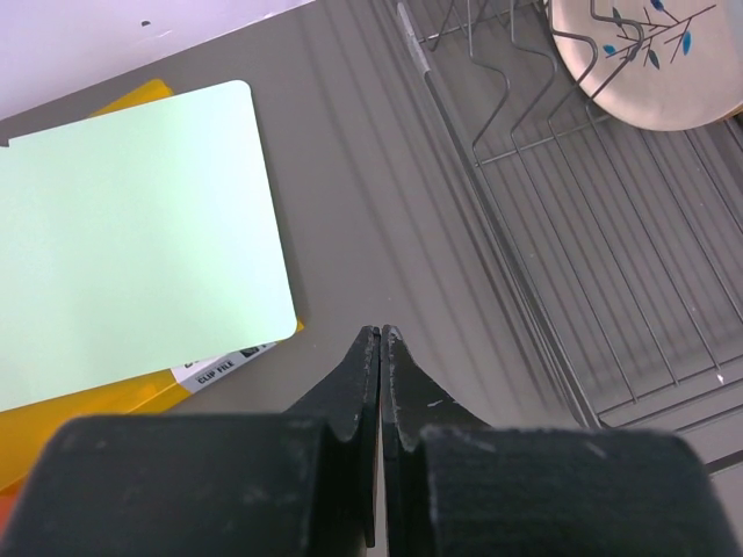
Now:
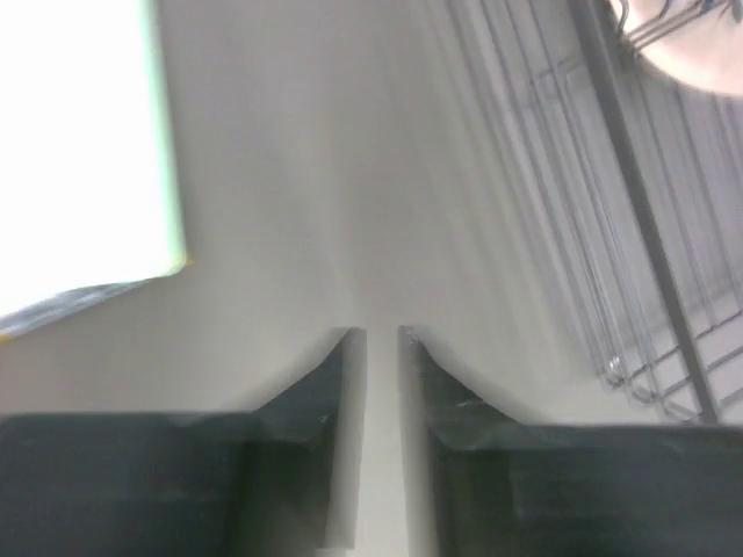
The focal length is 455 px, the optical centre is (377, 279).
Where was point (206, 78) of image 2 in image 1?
[301, 192]
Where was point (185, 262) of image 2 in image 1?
[298, 328]
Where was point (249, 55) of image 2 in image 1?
[328, 168]
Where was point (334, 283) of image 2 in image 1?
[415, 330]
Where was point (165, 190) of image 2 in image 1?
[280, 277]
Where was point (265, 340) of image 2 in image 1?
hidden
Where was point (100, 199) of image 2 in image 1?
[239, 289]
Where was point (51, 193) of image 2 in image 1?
[209, 290]
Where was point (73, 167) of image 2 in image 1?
[221, 271]
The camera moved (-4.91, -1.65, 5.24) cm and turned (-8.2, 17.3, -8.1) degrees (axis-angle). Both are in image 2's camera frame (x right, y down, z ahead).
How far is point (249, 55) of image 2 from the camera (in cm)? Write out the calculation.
Match in image 1: (328, 168)
Lens distortion: small
Corrected for the turn = (328, 168) rotated by (8.2, -17.3, 8.1) degrees = (198, 66)
Parallax in x = 198 - 249 = -51 px
Pixels from centre = 198 - 377 = -179 px
Depth = (focal length × move right - pixels from centre × move ahead) / parallax = (455 × (-4.91) - (-179) × 5.24) / (-51) = (-2234.05 - (-937.96)) / (-51) = -1296.09 / (-51) = 25.4 cm
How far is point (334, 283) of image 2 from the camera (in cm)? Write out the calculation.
Match in image 1: (415, 330)
Lens distortion: small
Corrected for the turn = (415, 330) rotated by (8.2, -17.3, 8.1) degrees = (273, 260)
Parallax in x = 273 - 334 = -61 px
Pixels from centre = 273 - 377 = -104 px
Depth = (focal length × move right - pixels from centre × move ahead) / parallax = (455 × (-4.91) - (-104) × 5.24) / (-61) = (-2234.05 - (-544.96)) / (-61) = -1689.09 / (-61) = 27.7 cm
